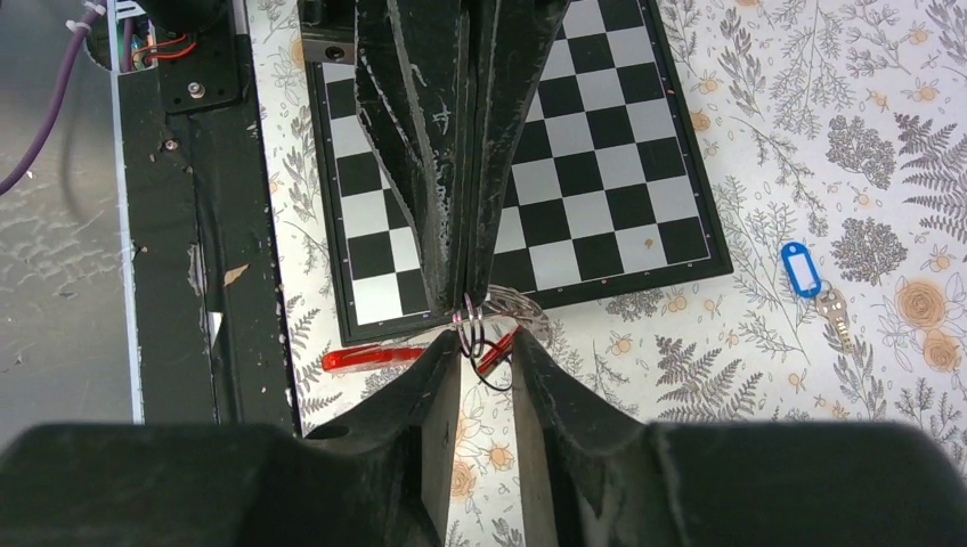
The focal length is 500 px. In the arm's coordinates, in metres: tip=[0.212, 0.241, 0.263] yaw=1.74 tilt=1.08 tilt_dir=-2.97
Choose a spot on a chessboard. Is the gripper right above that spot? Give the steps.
Chessboard: pixel (609, 230)
Going straight down, the gripper lands at: (494, 366)
Gap right in the picture ~ 0.095 m
Gap up in the picture ~ 0.106 m
Picture right, in the arm's axes = (cos(yaw), sin(yaw)) = (cos(1.74), sin(1.74)) = (-0.168, 0.986)
Picture up, in the arm's axes = (-sin(yaw), cos(yaw)) = (-0.986, -0.168)
Move = gap right * picture right + gap up * picture up = 0.095 * (-0.168, 0.986) + 0.106 * (-0.986, -0.168) = (-0.120, 0.076) m
Target = tip + move = (0.212, 0.241) + (-0.120, 0.076) = (0.092, 0.317) m
Length of the move = sqrt((-0.120)**2 + 0.076**2) = 0.142 m
Lined up (within 0.02 m)? 0.142 >= 0.02, so no
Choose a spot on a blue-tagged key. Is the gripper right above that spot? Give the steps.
Blue-tagged key: pixel (801, 268)
Going straight down, the gripper lands at: (494, 366)
Gap right in the picture ~ 0.259 m
Gap up in the picture ~ 0.079 m
Picture right, in the arm's axes = (cos(yaw), sin(yaw)) = (cos(1.74), sin(1.74)) = (-0.168, 0.986)
Picture up, in the arm's axes = (-sin(yaw), cos(yaw)) = (-0.986, -0.168)
Move = gap right * picture right + gap up * picture up = 0.259 * (-0.168, 0.986) + 0.079 * (-0.986, -0.168) = (-0.121, 0.242) m
Target = tip + move = (0.212, 0.241) + (-0.121, 0.242) = (0.091, 0.483) m
Length of the move = sqrt((-0.121)**2 + 0.242**2) = 0.271 m
Lined up (within 0.02 m)? 0.271 >= 0.02, so no
